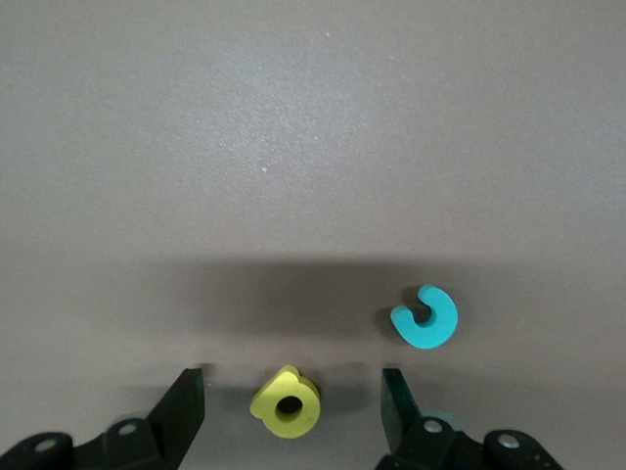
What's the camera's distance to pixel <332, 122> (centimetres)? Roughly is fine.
15 centimetres
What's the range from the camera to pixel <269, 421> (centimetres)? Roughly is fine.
15 centimetres
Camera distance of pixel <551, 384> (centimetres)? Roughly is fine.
16 centimetres
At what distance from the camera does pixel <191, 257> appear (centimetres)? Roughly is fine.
15 centimetres
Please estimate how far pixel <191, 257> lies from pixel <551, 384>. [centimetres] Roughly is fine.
16 centimetres
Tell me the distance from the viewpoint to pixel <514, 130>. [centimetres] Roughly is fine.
15 centimetres
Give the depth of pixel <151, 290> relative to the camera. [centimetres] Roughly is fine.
15 centimetres
